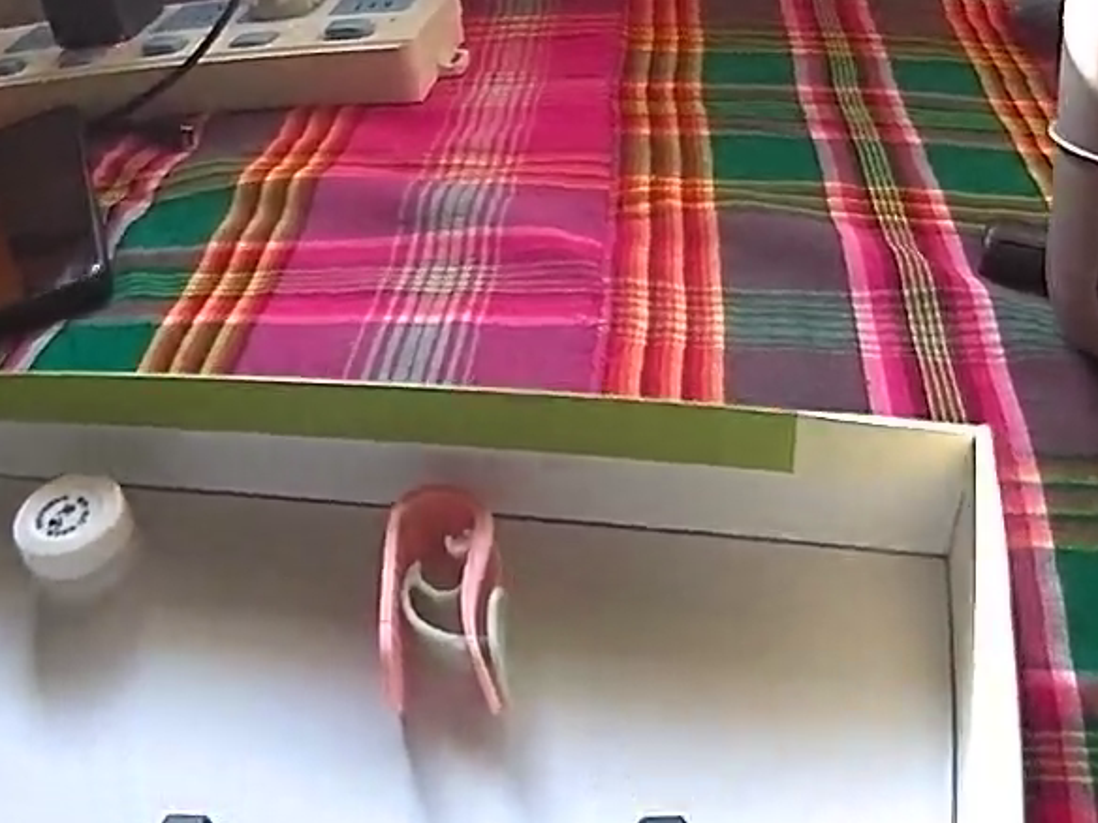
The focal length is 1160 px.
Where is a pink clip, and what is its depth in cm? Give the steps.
Location: (437, 557)
Opposite edges: (380, 600), (502, 600)
Size in pixels = 502 − 380 = 122 px
True size ≈ 2.4 cm
Depth = focal length × true size / size in pixels = 1160 × 2.4 / 122 = 22.8 cm
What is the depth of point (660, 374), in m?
0.283
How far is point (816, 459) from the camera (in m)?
0.217
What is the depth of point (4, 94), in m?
0.458
